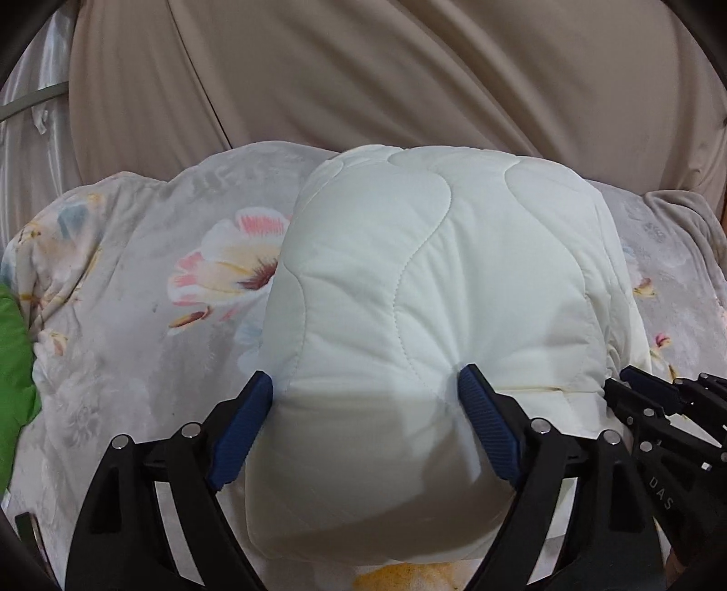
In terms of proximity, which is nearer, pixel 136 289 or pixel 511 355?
pixel 511 355

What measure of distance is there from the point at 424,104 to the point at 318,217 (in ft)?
1.158

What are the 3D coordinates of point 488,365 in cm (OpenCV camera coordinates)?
(5.4, 2.9, 10.9)

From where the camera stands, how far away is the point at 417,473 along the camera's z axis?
0.086 meters

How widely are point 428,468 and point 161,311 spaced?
0.324 m

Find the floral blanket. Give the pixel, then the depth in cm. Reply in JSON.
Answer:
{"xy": [136, 318], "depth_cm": 26.2}

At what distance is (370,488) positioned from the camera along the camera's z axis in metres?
0.085

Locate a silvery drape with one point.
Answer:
(27,127)

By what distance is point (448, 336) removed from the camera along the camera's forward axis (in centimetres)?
11.1

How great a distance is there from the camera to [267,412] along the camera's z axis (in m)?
0.102

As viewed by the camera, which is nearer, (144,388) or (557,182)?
(557,182)

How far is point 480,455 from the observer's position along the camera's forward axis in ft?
0.281

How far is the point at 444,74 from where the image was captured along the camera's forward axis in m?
0.308

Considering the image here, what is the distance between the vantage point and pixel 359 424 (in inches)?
3.77

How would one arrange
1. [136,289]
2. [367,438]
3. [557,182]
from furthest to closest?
[136,289] → [557,182] → [367,438]

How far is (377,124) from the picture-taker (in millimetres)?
397

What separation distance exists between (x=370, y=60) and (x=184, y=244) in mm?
381

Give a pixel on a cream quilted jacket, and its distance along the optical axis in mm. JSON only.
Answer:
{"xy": [435, 282], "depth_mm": 117}

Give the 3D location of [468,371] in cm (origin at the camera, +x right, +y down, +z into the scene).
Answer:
(4.1, 2.9, 10.0)

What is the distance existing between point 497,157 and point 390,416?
175 millimetres

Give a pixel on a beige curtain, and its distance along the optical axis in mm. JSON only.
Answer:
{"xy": [409, 77], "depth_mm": 320}
